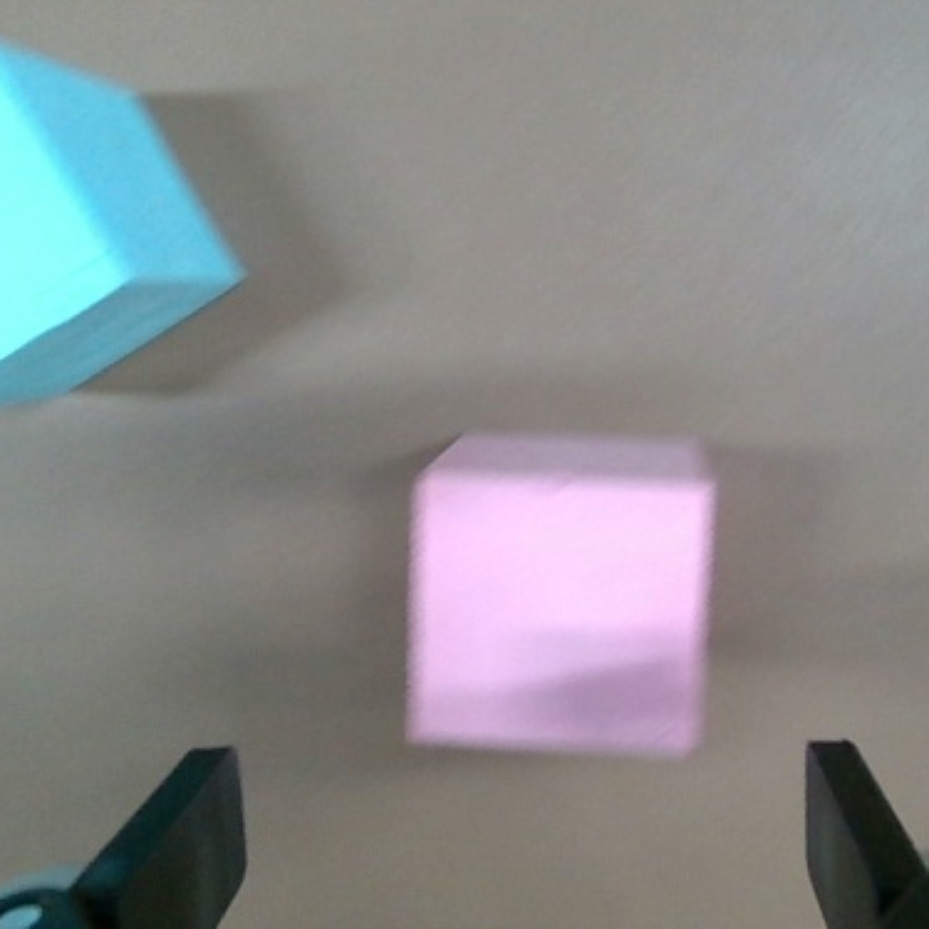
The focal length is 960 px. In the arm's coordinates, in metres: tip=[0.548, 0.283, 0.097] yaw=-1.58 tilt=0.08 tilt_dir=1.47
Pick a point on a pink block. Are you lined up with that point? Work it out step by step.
Pink block: pixel (561, 546)
Going straight down, the gripper lands at: (554, 663)
Error right in the picture ≈ 0.002 m
Error up in the picture ≈ 0.026 m
Picture right, in the arm's axes = (cos(yaw), sin(yaw)) = (cos(-1.58), sin(-1.58)) = (-0.009, -1.000)
Picture up, in the arm's axes = (-sin(yaw), cos(yaw)) = (1.000, -0.009)
Move = error right · picture right + error up · picture up = 0.002 · (-0.009, -1.000) + 0.026 · (1.000, -0.009) = (0.026, -0.002) m
Goal = tip + move = (0.548, 0.283) + (0.026, -0.002) = (0.574, 0.281) m
Distance to move = √(0.026² + (-0.002)²) = 0.026 m
Lined up (within 0.02 m)? 0.026 ≥ 0.02, so no
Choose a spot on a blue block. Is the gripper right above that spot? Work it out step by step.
Blue block: pixel (3, 231)
Going straight down, the gripper lands at: (554, 663)
Error right in the picture ≈ -0.115 m
Error up in the picture ≈ 0.095 m
Picture right, in the arm's axes = (cos(yaw), sin(yaw)) = (cos(-1.58), sin(-1.58)) = (-0.009, -1.000)
Picture up, in the arm's axes = (-sin(yaw), cos(yaw)) = (1.000, -0.009)
Move = error right · picture right + error up · picture up = -0.115 · (-0.009, -1.000) + 0.095 · (1.000, -0.009) = (0.096, 0.114) m
Goal = tip + move = (0.548, 0.283) + (0.096, 0.114) = (0.644, 0.397) m
Distance to move = √(0.096² + 0.114²) = 0.149 m
Lined up (within 0.02 m)? 0.149 ≥ 0.02, so no
